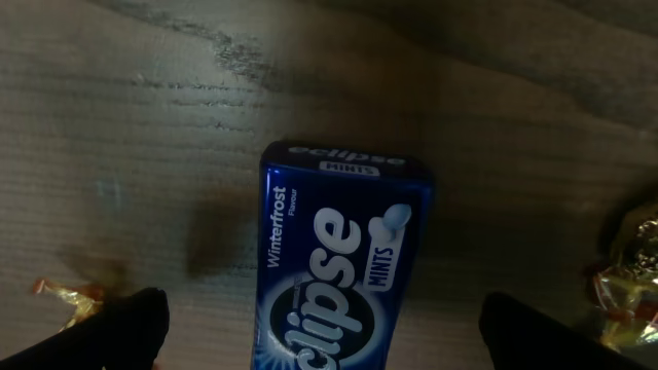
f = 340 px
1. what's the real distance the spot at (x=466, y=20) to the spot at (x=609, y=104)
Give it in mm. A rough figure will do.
The real-world distance between the spot at (x=466, y=20) and the spot at (x=609, y=104) is approximately 45 mm.
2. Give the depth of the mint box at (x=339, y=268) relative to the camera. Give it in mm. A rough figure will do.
The distance from the camera to the mint box at (x=339, y=268) comes out to 79 mm.
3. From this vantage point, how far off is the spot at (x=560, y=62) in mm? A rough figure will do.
The z-distance from the camera to the spot at (x=560, y=62) is 85 mm.
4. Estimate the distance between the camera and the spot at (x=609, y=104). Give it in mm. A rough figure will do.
From the viewpoint of this photo, the spot at (x=609, y=104) is 88 mm away.
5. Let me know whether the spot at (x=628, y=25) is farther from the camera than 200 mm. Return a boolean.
false
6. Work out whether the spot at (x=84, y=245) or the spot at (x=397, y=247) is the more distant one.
Seen from the camera, of the spot at (x=84, y=245) and the spot at (x=397, y=247) the further one is the spot at (x=84, y=245).
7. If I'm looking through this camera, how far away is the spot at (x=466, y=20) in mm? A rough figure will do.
The z-distance from the camera to the spot at (x=466, y=20) is 82 mm.
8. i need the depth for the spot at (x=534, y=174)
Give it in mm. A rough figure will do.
The spot at (x=534, y=174) has a depth from the camera of 95 mm.
